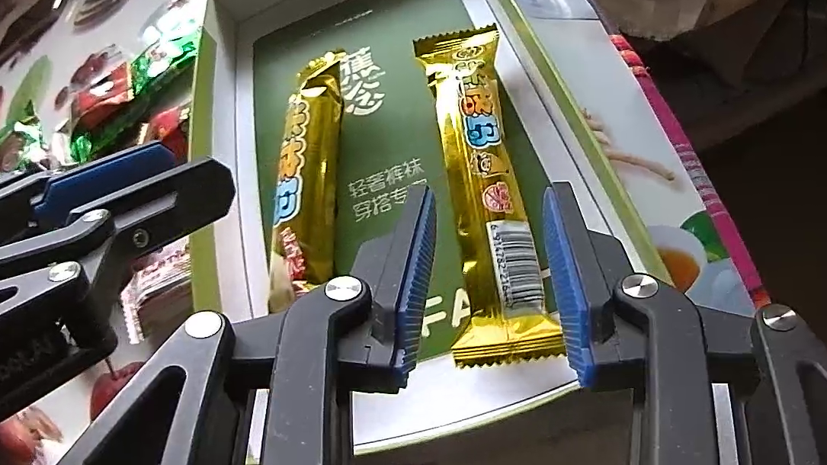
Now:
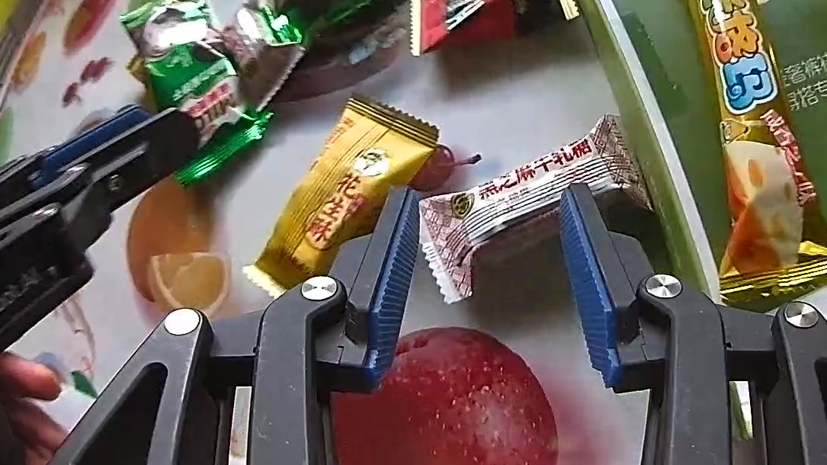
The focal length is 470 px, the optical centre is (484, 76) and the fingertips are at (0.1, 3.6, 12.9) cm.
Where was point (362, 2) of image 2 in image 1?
[119, 129]
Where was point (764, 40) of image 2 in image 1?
[309, 163]
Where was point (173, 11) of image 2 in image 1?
[19, 133]
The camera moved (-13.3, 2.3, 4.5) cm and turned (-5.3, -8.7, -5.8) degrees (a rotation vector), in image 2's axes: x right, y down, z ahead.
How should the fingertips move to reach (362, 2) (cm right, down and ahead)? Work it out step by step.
Match in image 1: (119, 129)
Lens distortion: too large to triangulate
Estimated depth ≈ 20.9 cm
Right of the camera ≈ -5.6 cm
Down from the camera ≈ -3.4 cm
From the fingertips = (right, down, depth) - fingertips = (-5.6, -3.4, 20.9) - (0.1, 3.6, 12.9) = (-5.7, -7.0, 8.0) cm
Is that point where the fingertips would close? no
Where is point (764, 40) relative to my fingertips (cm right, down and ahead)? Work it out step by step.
Match in image 1: (309, 163)
Lens distortion: too large to triangulate
Estimated depth ≈ 13.1 cm
Right of the camera ≈ 8.9 cm
Down from the camera ≈ -1.2 cm
From the fingertips = (right, down, depth) - fingertips = (8.9, -1.2, 13.1) - (0.1, 3.6, 12.9) = (8.8, -4.8, 0.2) cm
Is that point where the fingertips would close? no
